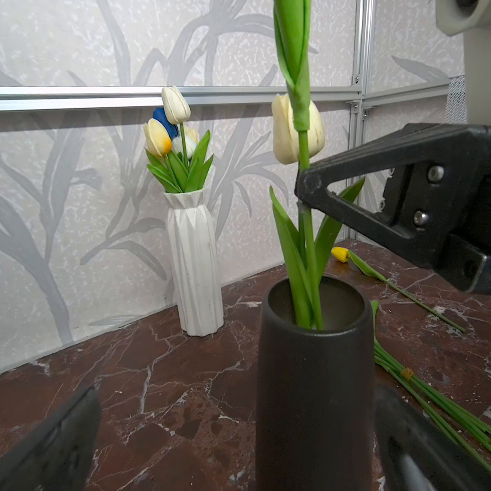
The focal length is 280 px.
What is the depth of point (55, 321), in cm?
52.2
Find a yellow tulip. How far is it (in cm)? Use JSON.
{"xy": [158, 140], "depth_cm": 37.2}
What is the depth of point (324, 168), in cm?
14.2
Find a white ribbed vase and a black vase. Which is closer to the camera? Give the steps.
White ribbed vase: pixel (191, 222), depth ≈ 42.7 cm
Black vase: pixel (314, 416), depth ≈ 16.3 cm
Compare the depths: 16.3 < 42.7
Closer: black vase
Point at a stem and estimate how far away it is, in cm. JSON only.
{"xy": [311, 275], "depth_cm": 17.6}
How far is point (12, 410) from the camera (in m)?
0.388
